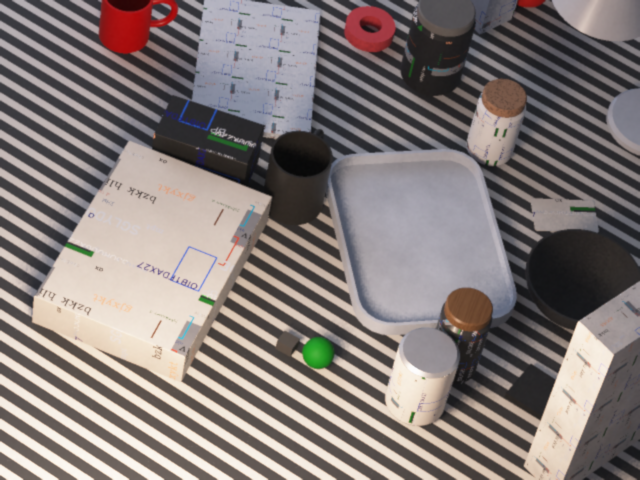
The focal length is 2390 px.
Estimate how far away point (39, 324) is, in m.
2.921
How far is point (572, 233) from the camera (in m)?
3.061
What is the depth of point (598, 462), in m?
2.888
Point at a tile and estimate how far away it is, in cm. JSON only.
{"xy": [532, 391], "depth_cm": 295.1}
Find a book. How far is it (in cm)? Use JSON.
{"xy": [258, 63], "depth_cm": 322.7}
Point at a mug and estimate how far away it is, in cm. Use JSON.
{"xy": [298, 176], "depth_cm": 300.2}
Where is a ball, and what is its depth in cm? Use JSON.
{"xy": [318, 353], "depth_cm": 291.0}
